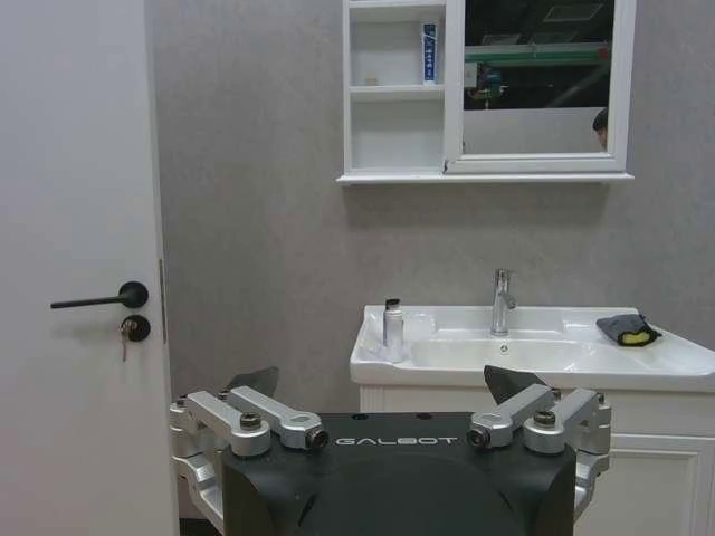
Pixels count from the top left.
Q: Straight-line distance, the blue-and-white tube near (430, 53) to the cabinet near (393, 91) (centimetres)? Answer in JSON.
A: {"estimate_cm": 14.7}
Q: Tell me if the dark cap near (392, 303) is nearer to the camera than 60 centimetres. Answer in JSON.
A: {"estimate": false}
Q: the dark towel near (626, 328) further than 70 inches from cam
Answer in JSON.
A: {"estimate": false}
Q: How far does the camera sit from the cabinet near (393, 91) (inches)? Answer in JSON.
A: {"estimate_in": 47.3}
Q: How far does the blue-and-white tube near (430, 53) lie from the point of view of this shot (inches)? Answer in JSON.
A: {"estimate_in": 47.3}
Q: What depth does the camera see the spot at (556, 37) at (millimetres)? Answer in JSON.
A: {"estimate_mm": 1135}
